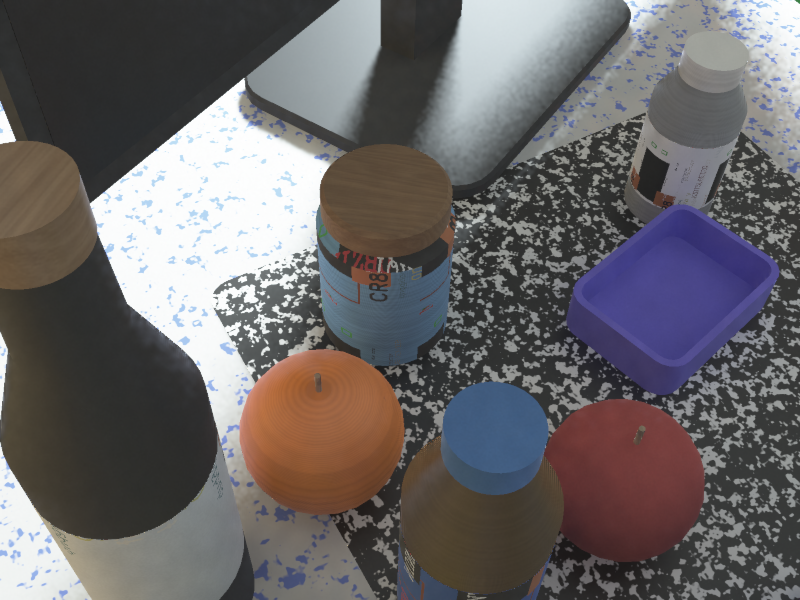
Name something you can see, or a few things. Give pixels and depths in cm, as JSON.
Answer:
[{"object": "bottle", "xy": [105, 406], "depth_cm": 25.0}]

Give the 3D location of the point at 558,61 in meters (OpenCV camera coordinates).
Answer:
(0.097, -0.146, 0.591)

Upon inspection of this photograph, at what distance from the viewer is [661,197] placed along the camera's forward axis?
1.651ft

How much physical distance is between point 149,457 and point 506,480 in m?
0.10

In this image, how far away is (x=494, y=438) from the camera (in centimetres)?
27.1

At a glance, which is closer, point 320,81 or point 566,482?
point 566,482

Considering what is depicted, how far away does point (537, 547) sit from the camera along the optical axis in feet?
0.96

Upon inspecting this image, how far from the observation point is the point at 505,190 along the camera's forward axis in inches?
21.09

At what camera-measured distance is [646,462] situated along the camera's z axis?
365mm

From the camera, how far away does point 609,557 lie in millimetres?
379

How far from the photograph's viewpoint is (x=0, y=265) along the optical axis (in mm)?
208

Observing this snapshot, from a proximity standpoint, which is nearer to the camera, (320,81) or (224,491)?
(224,491)

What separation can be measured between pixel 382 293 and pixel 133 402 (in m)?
0.17

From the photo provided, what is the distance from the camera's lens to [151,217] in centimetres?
51.9

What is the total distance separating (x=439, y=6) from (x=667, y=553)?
34.9 cm

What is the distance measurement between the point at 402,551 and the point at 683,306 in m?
0.23

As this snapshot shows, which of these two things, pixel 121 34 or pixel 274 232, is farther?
pixel 274 232

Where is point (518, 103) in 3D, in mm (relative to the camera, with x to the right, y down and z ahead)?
(70, -116, 566)
